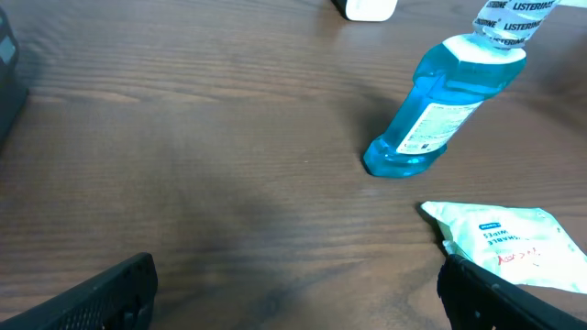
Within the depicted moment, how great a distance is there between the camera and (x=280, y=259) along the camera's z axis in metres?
0.212

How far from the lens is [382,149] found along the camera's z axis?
254mm

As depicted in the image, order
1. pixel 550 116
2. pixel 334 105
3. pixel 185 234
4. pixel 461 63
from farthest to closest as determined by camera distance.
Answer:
pixel 550 116, pixel 334 105, pixel 185 234, pixel 461 63

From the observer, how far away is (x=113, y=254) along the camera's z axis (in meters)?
0.191

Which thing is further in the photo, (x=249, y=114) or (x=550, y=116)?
(x=550, y=116)

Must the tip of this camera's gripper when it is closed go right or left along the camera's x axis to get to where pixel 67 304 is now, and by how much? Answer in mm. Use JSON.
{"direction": "left", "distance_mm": 49}

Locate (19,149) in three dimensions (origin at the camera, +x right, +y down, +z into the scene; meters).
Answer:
(-0.206, -0.012, 0.220)

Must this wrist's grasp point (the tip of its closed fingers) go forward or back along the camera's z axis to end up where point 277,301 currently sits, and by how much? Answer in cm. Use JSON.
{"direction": "forward", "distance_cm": 9.9}

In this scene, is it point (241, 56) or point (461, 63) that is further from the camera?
point (241, 56)

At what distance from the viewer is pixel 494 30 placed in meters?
0.173

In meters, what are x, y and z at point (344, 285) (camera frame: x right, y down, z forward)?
(0.035, 0.085, 0.210)

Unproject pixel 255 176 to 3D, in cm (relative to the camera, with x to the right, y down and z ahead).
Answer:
(-3.3, 0.9, 24.9)

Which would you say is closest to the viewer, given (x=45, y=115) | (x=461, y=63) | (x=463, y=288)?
(x=463, y=288)

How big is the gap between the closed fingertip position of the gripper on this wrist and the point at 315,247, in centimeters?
13.2

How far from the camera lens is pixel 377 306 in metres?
0.205

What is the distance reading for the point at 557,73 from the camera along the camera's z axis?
484mm

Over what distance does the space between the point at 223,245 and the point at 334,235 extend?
8.4 cm

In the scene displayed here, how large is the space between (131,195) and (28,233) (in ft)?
0.202

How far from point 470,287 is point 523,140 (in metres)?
0.364

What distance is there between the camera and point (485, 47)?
0.183 m

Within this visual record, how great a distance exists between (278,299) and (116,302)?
0.432 ft

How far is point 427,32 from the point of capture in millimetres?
478

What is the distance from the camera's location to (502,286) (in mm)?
70

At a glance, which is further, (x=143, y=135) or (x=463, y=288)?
(x=143, y=135)

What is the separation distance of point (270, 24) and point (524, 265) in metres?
0.379

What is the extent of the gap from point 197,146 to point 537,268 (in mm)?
283

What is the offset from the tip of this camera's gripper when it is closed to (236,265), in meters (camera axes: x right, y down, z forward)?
(-0.039, 0.035, 0.108)
